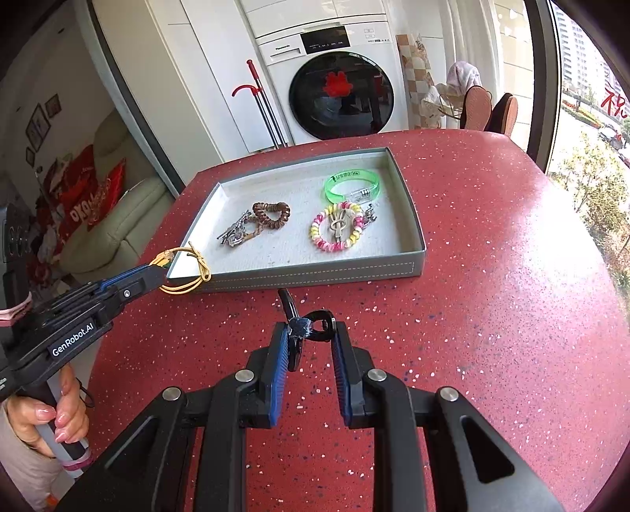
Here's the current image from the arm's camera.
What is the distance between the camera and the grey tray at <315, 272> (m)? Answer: 0.226 meters
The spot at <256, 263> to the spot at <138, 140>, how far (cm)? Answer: 111.6 centimeters
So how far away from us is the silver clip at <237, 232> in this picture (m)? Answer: 0.320 meters
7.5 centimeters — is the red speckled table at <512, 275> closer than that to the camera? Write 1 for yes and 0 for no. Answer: 0
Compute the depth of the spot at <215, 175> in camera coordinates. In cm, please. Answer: 51.8 centimeters
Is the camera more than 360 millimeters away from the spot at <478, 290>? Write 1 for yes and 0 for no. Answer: 0
